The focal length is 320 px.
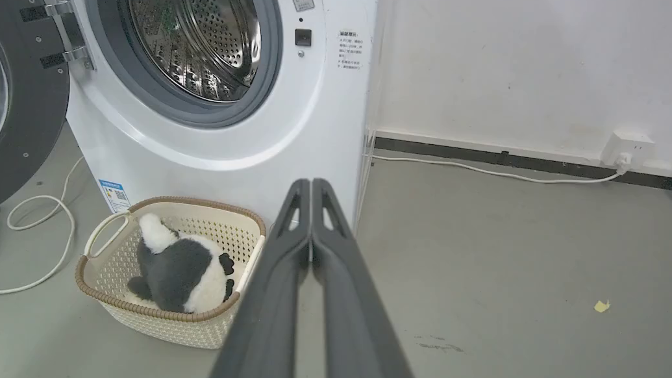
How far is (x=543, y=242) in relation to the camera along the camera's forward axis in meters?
0.804

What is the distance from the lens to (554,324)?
64.3cm

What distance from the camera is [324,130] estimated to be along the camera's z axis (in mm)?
475

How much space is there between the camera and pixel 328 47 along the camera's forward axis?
399 millimetres

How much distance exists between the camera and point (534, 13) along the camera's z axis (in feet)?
2.540

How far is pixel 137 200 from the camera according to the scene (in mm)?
687

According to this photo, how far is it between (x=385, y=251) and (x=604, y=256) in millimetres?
498

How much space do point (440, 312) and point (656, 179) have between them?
0.834 metres

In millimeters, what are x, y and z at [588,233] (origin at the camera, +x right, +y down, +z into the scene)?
(615, 107, 830)

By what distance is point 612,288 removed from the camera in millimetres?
709

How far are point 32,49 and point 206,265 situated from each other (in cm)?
44.4

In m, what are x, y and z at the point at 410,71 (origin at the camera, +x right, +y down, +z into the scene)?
(0.212, -0.336, 0.915)

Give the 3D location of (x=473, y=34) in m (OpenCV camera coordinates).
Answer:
(0.353, -0.398, 0.828)

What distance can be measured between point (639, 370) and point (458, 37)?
0.778 m

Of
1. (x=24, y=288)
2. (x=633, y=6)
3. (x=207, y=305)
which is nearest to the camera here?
(x=207, y=305)

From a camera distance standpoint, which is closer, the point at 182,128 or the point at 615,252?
the point at 182,128

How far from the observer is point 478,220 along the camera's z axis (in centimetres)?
85.4

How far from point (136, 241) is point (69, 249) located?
0.806ft

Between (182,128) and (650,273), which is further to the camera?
(650,273)

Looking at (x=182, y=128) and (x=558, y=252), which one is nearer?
(x=182, y=128)

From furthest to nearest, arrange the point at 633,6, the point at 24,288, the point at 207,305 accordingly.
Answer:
the point at 633,6 > the point at 24,288 > the point at 207,305

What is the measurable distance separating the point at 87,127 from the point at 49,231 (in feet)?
1.170

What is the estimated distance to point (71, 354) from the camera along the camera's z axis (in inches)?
20.69
